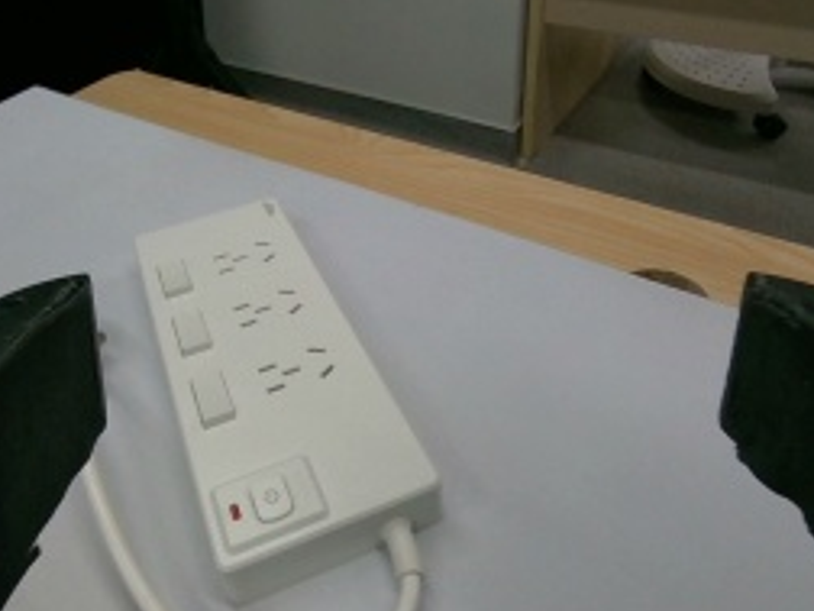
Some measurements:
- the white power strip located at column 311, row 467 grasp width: 8.4 centimetres
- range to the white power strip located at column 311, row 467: 26.6 centimetres
